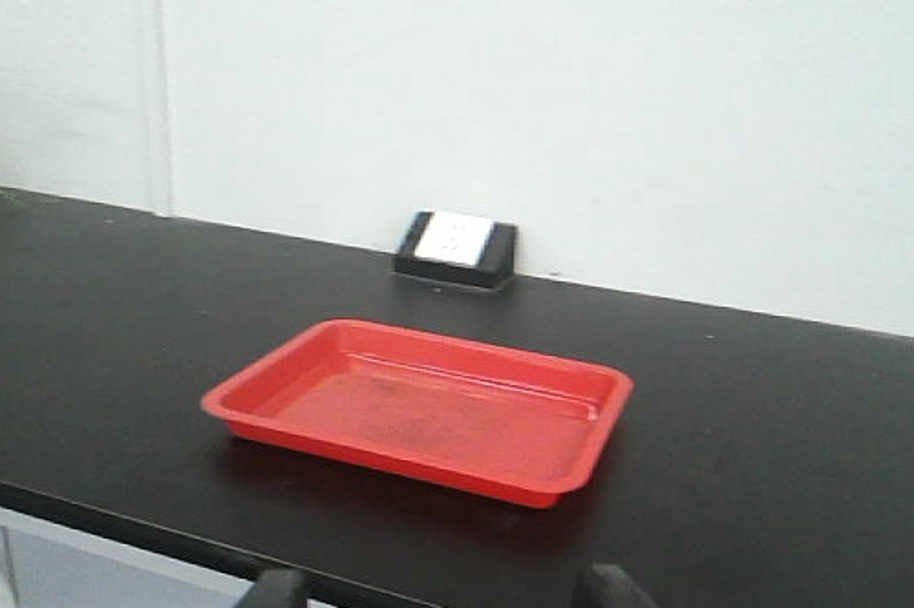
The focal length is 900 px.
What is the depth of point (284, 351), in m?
0.870
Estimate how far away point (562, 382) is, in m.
0.888
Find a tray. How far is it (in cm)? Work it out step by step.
Location: (425, 408)
Opposite edges: (240, 371), (606, 444)
Size in the image = sqrt((606 - 240)**2 + (444 - 371)**2) = 373 px
Actual size ~ 33.3 cm
Distance = focal length * actual size / size in the image = 900 * 33.3 / 373 = 80.3 cm
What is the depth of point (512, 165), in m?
1.212
